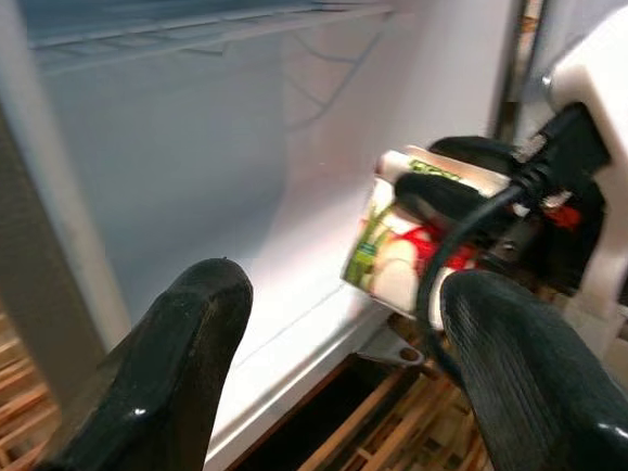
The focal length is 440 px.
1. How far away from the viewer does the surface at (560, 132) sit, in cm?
Around 13 cm.
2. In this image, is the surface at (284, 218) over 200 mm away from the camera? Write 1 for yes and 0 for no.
1
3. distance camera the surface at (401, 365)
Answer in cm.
Around 33 cm.
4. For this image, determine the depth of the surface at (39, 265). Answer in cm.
Around 14 cm.
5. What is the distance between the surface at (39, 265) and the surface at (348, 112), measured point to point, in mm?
Around 394 mm.
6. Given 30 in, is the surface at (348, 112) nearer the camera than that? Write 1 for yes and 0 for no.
1
